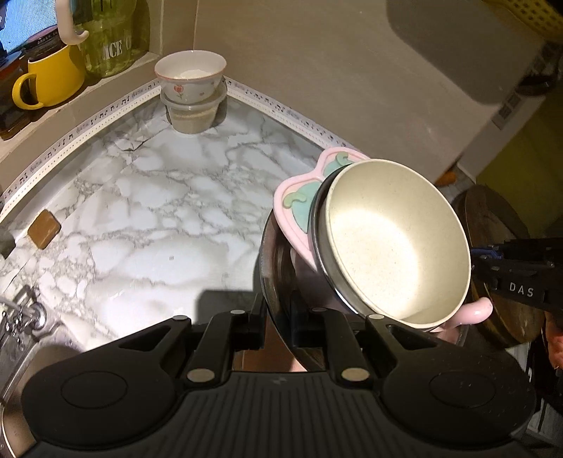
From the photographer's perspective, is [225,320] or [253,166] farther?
[253,166]

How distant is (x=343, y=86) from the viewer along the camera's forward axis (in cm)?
32.2

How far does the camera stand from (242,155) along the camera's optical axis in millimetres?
422

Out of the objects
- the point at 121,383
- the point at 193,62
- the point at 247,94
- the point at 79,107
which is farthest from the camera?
the point at 247,94

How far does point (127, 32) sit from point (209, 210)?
1.020ft

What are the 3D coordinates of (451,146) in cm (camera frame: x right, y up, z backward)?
(23.3, 12.3, -29.1)

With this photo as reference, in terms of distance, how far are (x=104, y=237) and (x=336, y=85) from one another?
0.383m

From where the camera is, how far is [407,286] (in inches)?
6.68

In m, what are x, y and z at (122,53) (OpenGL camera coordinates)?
(-0.236, 0.273, -0.272)

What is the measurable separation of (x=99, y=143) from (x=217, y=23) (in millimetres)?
279

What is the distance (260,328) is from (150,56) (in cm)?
46.6

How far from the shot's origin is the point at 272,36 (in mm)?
311

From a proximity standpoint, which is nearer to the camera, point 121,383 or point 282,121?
point 121,383

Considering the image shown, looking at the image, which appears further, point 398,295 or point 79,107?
point 79,107

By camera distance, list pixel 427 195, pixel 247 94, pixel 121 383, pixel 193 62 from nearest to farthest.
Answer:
pixel 121 383 → pixel 427 195 → pixel 193 62 → pixel 247 94

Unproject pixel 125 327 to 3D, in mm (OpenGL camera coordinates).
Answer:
(-181, -106, -259)

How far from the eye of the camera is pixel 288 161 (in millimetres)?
438

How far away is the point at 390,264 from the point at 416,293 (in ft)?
0.096

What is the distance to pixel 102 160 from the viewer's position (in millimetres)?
353

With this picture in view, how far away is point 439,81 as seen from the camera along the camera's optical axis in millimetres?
240

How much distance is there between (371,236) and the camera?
180 mm

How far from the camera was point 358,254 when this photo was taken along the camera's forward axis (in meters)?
0.172

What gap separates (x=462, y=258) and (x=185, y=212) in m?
0.326
